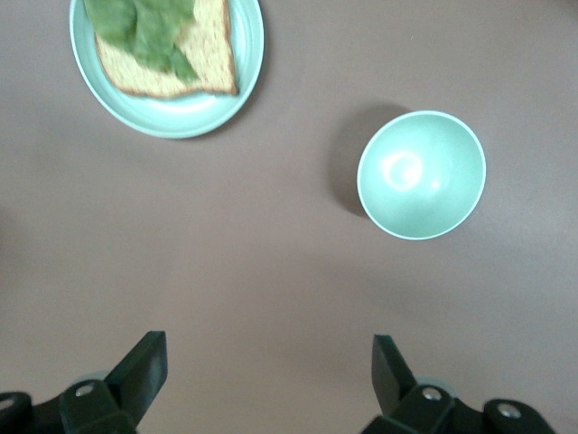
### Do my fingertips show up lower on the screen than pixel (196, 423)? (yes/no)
No

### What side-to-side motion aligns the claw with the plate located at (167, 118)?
Left: 12.9 cm

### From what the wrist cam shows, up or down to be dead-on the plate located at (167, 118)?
Up

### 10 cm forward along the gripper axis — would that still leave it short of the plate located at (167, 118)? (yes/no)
Yes

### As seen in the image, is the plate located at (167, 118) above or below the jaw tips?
Above

